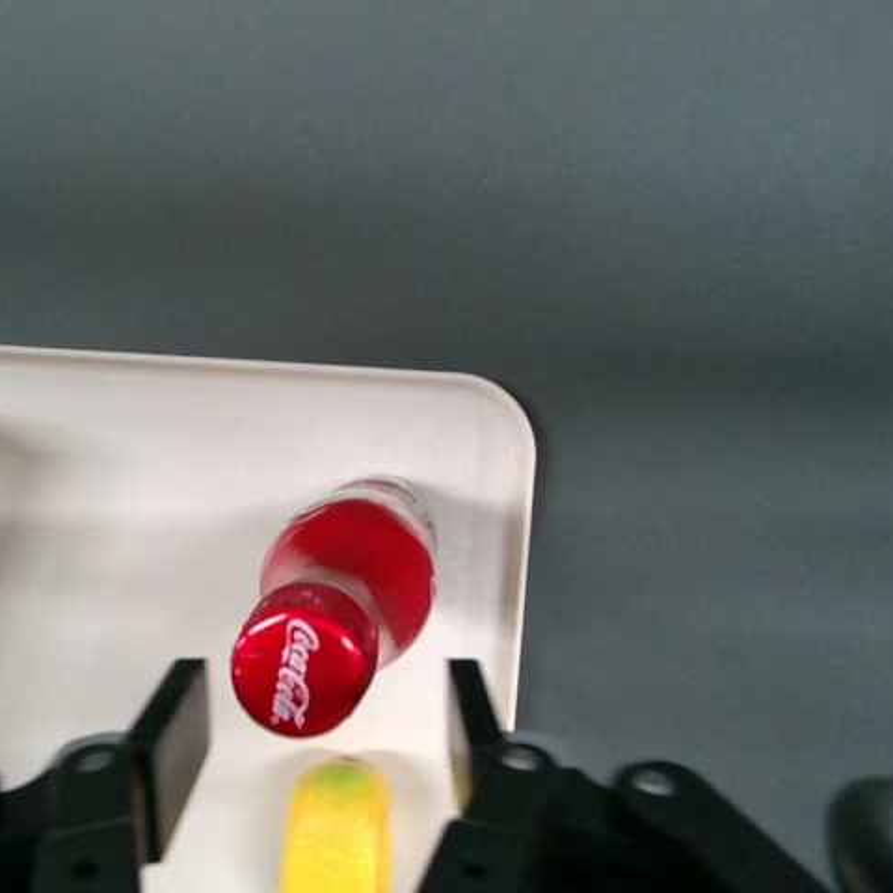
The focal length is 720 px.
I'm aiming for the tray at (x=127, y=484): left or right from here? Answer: Left.
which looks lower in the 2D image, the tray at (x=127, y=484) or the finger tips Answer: The finger tips.
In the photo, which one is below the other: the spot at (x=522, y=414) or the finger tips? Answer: The finger tips.
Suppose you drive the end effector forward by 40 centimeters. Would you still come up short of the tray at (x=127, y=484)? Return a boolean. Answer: False
